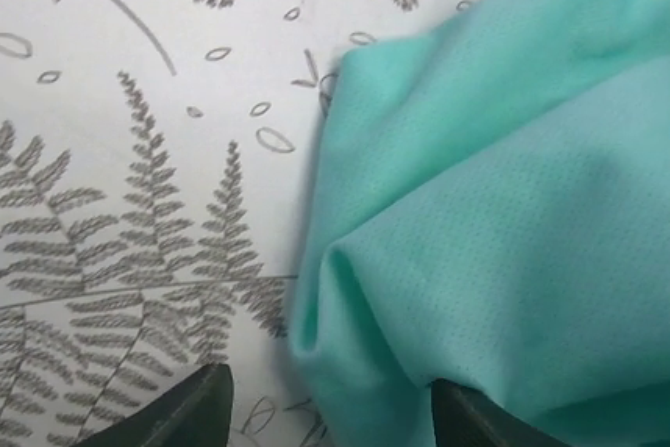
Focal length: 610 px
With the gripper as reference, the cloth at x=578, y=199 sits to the right.
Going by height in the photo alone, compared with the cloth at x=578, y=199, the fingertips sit lower.
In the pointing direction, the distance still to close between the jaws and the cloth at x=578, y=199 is 2 cm.
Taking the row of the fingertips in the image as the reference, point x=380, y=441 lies below it.
